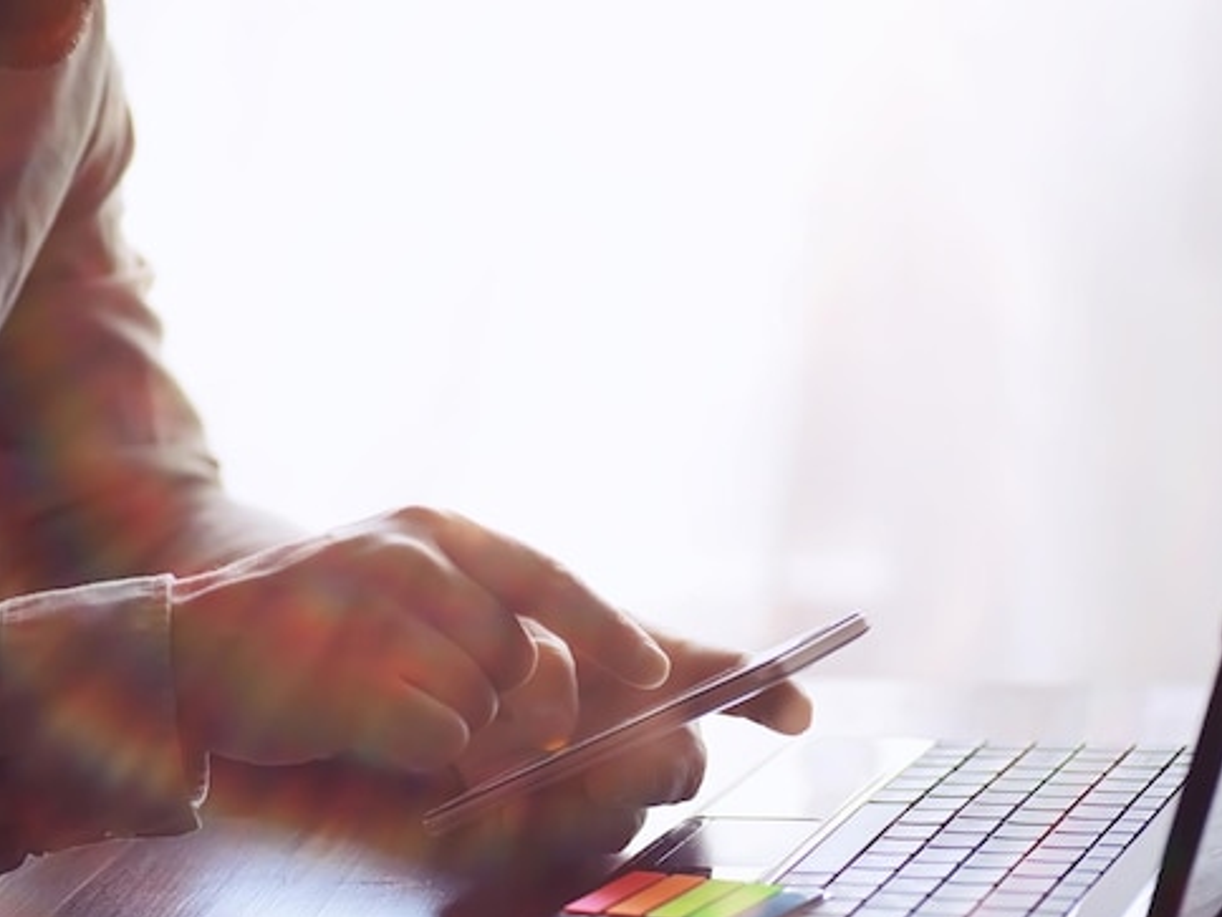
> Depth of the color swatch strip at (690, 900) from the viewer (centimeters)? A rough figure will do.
101 cm
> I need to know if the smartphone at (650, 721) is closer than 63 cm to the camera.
no
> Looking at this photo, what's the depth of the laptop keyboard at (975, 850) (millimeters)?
1052 mm
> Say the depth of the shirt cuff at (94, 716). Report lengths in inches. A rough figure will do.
45 in
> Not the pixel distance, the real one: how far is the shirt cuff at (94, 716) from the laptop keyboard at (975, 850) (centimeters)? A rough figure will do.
31 cm
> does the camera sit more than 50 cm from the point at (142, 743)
yes
